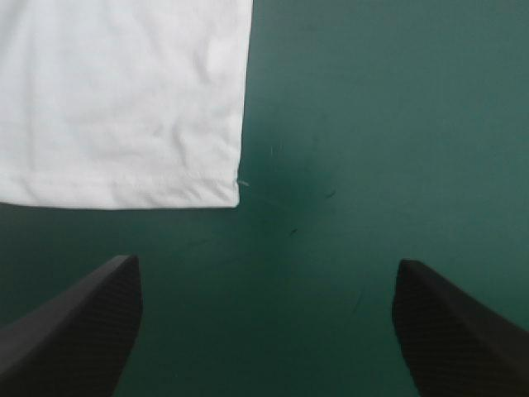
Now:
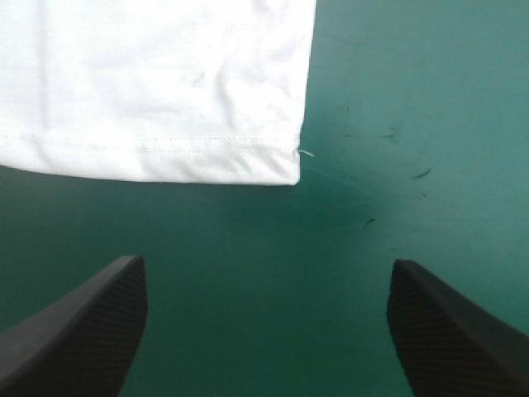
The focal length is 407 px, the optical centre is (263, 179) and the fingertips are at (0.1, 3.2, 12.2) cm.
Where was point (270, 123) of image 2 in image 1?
[214, 162]
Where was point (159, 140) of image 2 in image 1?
[127, 177]
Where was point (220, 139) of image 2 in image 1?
[176, 175]
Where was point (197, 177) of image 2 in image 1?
[159, 204]
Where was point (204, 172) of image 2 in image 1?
[164, 200]
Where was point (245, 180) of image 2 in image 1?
[196, 205]
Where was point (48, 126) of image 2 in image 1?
[34, 168]
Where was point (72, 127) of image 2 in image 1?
[54, 169]
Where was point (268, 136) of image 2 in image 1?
[213, 172]
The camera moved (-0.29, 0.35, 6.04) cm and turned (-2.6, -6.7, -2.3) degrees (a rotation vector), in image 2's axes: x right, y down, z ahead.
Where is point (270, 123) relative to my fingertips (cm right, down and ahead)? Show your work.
Same point in image 1: (214, 162)
Lens distortion: small
Corrected for the turn = (214, 162) rotated by (2.6, 6.7, 2.3) degrees = (263, 143)
Parallax in y = 143 - 123 = 20 px
Pixels from centre = 143 - 179 = -36 px
Depth = (focal length * move down - pixels from centre * move ahead) / parallax = (407 * 0.35 - (-36) * 6.04) / 20 = (142.45 - (-217.44)) / 20 = 359.89 / 20 = 18.0 cm
Right of the camera = (x - centre x) * depth / focal length = (270 - 263) * 18.0 / 407 = 0.3 cm
Down from the camera = (y - centre y) * depth / focal length = (123 - 179) * 18.0 / 407 = -2.5 cm
Offset = (right, down, depth) - fingertips = (0.3, -2.5, 18.0) - (0.1, 3.2, 12.2) = (0.2, -5.7, 5.8) cm
Would the fingertips close on that exact spot? no
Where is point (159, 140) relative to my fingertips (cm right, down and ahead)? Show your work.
Same point in image 1: (127, 177)
Lens distortion: small
Corrected for the turn = (127, 177) rotated by (2.6, 6.7, 2.3) degrees = (179, 154)
Parallax in x = 179 - 159 = 20 px
Pixels from centre = 179 - 263 = -84 px
Depth = (focal length * move right - pixels from centre * move ahead) / parallax = (407 * (-0.29) - (-84) * 6.04) / 20 = (-118.03 - (-507.36)) / 20 = 389.33 / 20 = 19.5 cm
Right of the camera = (x - centre x) * depth / focal length = (159 - 263) * 19.5 / 407 = -5.0 cm
Down from the camera = (y - centre y) * depth / focal length = (140 - 179) * 19.5 / 407 = -1.9 cm
Offset = (right, down, depth) - fingertips = (-5.0, -1.9, 19.5) - (0.1, 3.2, 12.2) = (-5.1, -5.1, 7.3) cm
Would the fingertips close on that exact spot? no
